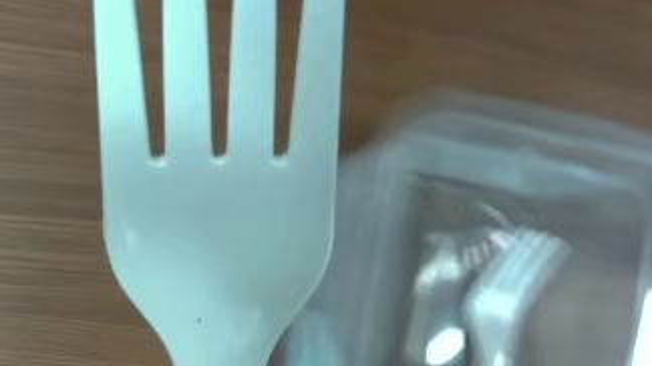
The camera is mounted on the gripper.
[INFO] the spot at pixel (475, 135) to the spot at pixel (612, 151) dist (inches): 2.9
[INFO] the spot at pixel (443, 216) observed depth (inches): 12.2
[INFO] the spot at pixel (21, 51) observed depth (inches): 9.9
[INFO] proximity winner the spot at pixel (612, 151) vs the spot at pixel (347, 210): spot at pixel (347, 210)
